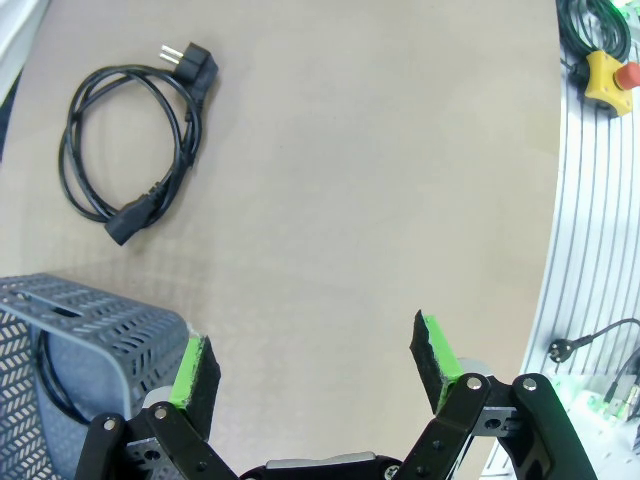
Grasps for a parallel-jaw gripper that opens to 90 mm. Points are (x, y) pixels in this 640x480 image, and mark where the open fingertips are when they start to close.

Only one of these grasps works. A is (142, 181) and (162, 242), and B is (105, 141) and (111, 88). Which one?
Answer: A

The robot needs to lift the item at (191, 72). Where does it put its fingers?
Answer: [[141, 102], [170, 42]]

